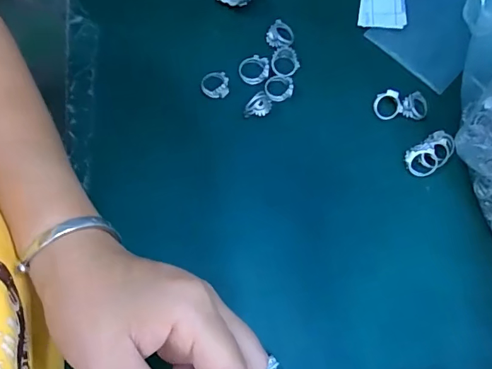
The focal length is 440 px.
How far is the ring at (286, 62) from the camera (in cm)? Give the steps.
Edge pixels: (285, 46), (285, 77)
Real span ≈ 2.5 cm
Span in pixels = 77 − 46 = 31 px
Depth = focal length × real span / span in pixels = 440 × 2.5 / 31 = 35.5 cm
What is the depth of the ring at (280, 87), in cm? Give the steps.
Edge pixels: (263, 89), (293, 89)
Real span ≈ 2.3 cm
Span in pixels = 293 − 263 = 30 px
Depth = focal length × real span / span in pixels = 440 × 2.3 / 30 = 33.7 cm
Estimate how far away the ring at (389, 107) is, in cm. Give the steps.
Edge pixels: (388, 89), (388, 121)
Real span ≈ 2.5 cm
Span in pixels = 121 − 89 = 32 px
Depth = focal length × real span / span in pixels = 440 × 2.5 / 32 = 34.4 cm
